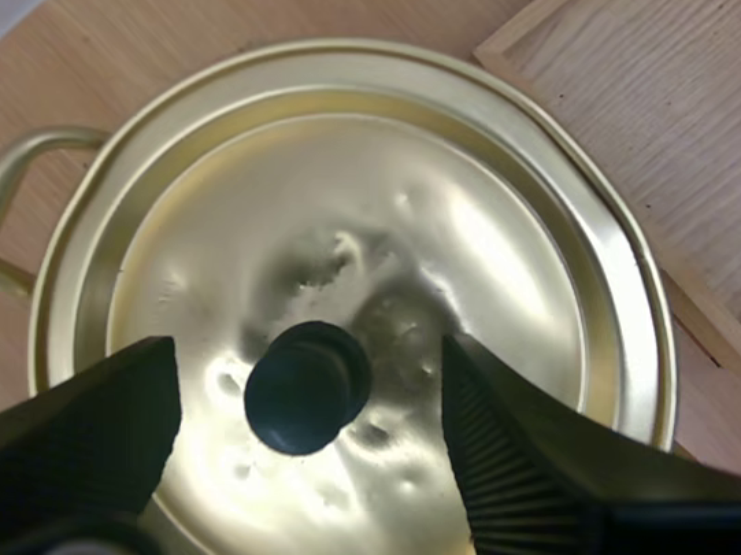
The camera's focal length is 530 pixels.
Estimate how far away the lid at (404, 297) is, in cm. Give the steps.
Physical size ~ 16.0 cm
Edges: (36, 297), (662, 297)
Apparent size = 662 - 36 = 626 px
Distance from the camera = focal length * physical size / apparent size = 530 * 16.0 / 626 = 13.5 cm
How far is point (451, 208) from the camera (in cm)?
13.7
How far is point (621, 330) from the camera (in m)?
0.135
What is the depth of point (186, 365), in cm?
14.7
